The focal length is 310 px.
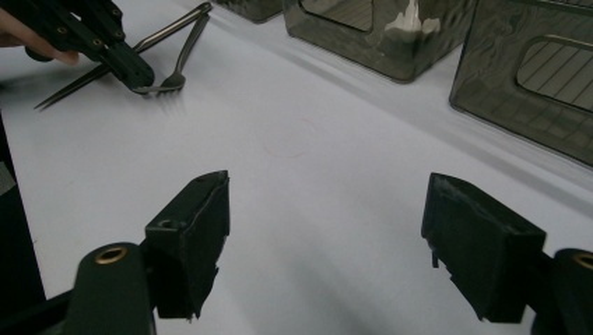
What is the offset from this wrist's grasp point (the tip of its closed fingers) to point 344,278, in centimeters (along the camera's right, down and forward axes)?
(1.4, 4.7, 3.2)

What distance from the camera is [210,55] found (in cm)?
31.0

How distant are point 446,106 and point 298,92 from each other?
10.9 cm

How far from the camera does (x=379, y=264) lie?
0.479 ft

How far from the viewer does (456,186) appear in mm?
86

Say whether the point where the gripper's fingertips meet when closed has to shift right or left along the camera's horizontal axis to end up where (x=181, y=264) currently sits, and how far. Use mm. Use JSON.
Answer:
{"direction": "left", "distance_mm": 34}

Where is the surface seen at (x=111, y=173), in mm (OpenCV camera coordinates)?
(-136, 5, 223)

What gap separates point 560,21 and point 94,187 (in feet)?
0.95

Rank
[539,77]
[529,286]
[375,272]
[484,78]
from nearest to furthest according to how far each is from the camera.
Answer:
[529,286] < [375,272] < [484,78] < [539,77]

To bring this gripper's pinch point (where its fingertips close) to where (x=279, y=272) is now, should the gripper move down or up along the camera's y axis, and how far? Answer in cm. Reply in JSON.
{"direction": "down", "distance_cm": 4.6}

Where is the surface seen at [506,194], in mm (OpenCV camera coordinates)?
(109, 14, 156)

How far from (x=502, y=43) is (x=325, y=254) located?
0.488 ft

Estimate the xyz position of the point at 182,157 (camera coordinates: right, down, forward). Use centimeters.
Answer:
(-8.2, -0.7, 22.0)

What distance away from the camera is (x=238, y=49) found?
308 mm

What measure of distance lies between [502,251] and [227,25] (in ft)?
1.17

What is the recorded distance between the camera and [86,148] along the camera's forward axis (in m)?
0.25

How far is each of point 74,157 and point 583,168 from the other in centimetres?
34.0

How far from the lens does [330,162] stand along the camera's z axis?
0.19 meters

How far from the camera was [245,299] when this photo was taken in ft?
0.48

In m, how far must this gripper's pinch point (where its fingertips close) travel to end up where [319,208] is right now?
0.06

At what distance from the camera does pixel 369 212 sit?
0.540ft

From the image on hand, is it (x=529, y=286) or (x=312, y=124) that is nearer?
(x=529, y=286)

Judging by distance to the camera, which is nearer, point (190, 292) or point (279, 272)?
point (190, 292)

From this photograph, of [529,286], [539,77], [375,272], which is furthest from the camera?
[539,77]

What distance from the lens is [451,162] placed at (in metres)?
0.17

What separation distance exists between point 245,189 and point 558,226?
0.16 metres

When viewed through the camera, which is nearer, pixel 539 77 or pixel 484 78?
pixel 484 78
